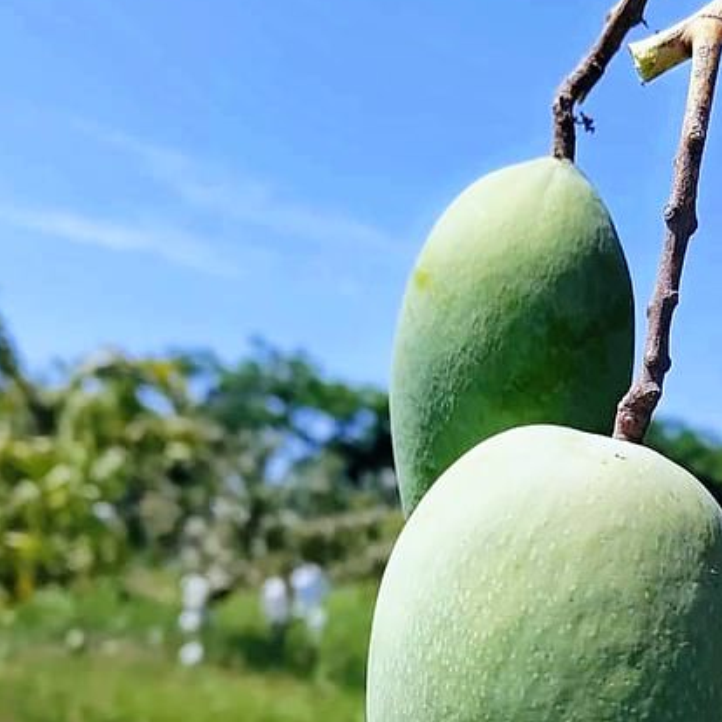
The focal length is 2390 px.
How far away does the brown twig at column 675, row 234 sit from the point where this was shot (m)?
0.530 meters
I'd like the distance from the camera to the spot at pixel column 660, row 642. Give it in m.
0.514 meters
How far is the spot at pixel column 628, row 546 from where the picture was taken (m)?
0.523 meters
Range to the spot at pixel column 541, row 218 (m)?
0.614 meters
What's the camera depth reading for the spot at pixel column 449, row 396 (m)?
0.613 meters
